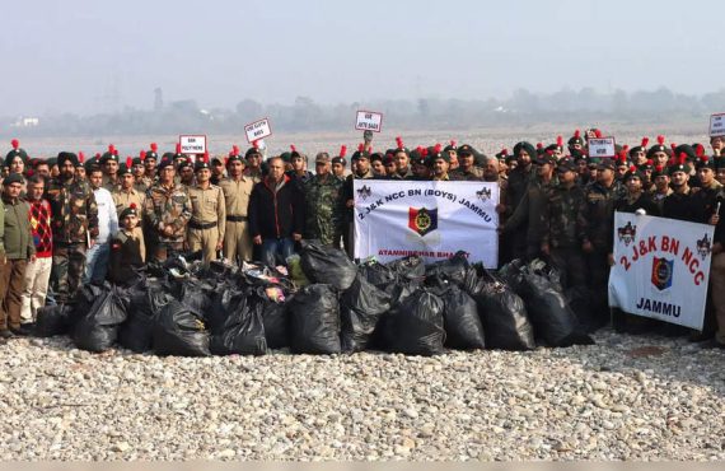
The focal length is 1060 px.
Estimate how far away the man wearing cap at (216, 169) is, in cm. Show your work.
Opposite edges: (217, 156), (218, 185)
True size ≈ 32.1 cm
Size in pixels = sqrt((218 - 217)^2 + (185 - 156)^2) = 29 px
Depth = focal length * true size / size in pixels = 1060 * 32.1 / 29 = 1173.3 cm
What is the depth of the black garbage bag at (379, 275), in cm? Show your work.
Opposite edges: (365, 261), (388, 285)
True size ≈ 30.5 cm
Size in pixels = sqrt((388 - 365)^2 + (285 - 261)^2) = 33 px
Depth = focal length * true size / size in pixels = 1060 * 30.5 / 33 = 979.7 cm
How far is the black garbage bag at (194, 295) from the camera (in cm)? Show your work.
Opposite edges: (180, 287), (210, 304)
True size ≈ 30.1 cm
Size in pixels = sqrt((210 - 180)^2 + (304 - 287)^2) = 34 px
Depth = focal length * true size / size in pixels = 1060 * 30.1 / 34 = 938.4 cm
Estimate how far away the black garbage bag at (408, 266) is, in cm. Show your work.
Opposite edges: (386, 266), (425, 267)
True size ≈ 38.6 cm
Size in pixels = sqrt((425 - 386)^2 + (267 - 266)^2) = 39 px
Depth = focal length * true size / size in pixels = 1060 * 38.6 / 39 = 1049.1 cm
